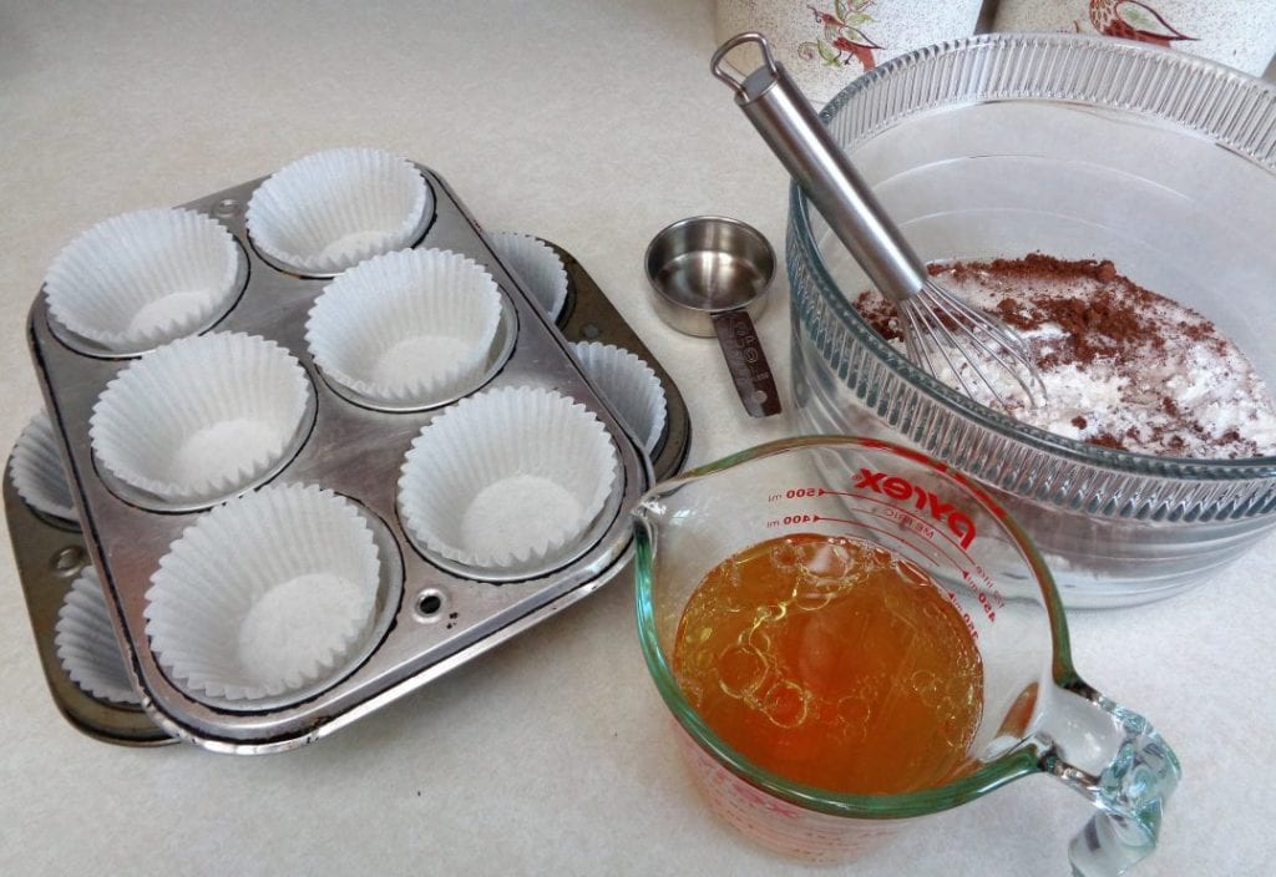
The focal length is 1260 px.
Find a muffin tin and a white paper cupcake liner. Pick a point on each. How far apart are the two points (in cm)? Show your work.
Muffin tin: at (342, 467), depth ~ 41.3 cm
White paper cupcake liner: at (263, 594), depth ~ 41.2 cm
Gap across the image ~ 4.9 cm
Depth gap = 41.3 - 41.2 = 0.1 cm
Distance = sqrt(gap across the image**2 + depth gap**2) = sqrt(4.9**2 + 0.1**2) = 4.9 cm
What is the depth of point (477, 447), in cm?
42.4
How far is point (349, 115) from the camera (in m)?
0.61
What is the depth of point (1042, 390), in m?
0.40
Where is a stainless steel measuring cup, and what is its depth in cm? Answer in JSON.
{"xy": [719, 295], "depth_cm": 51.5}
